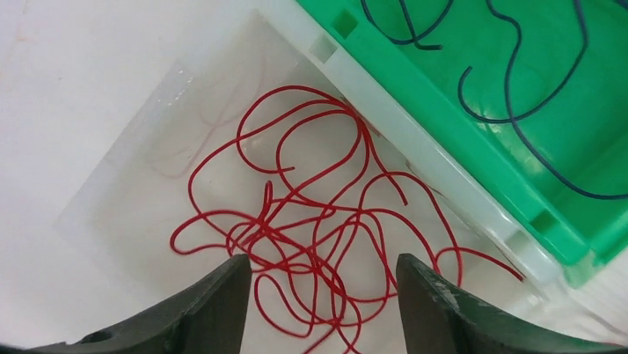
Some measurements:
The gap from the gripper tips to the green tray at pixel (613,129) is around 6.1 inches.
